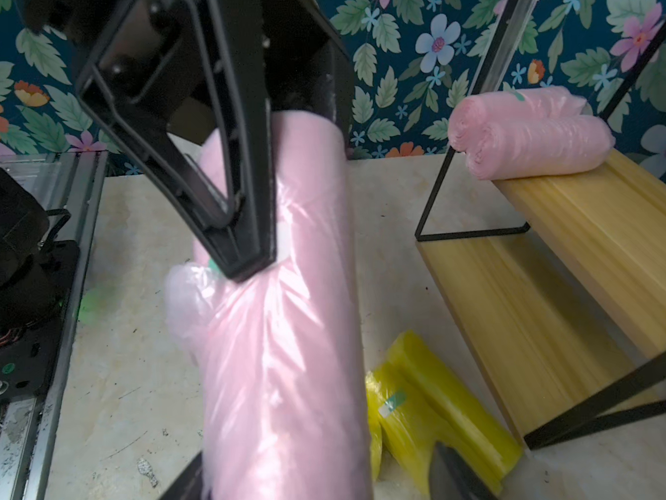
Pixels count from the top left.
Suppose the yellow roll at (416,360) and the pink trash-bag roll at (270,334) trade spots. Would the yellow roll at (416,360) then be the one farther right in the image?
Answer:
no
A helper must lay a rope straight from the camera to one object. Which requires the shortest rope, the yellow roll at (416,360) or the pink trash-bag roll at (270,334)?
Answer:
the pink trash-bag roll
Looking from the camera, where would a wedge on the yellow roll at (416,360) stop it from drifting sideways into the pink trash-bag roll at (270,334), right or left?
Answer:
left
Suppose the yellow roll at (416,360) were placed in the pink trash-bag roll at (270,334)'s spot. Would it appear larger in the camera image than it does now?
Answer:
yes
